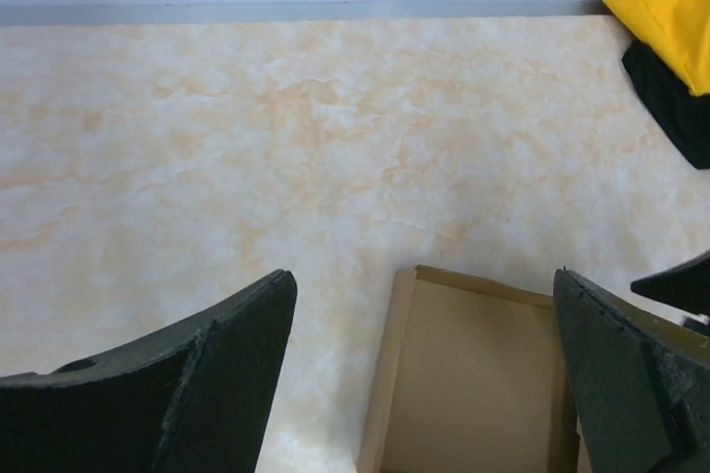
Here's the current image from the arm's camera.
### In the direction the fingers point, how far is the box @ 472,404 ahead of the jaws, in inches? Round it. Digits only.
3

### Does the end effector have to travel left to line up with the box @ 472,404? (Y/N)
N.

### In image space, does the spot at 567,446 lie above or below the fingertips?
Below.

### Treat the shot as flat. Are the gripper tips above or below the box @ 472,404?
Above.

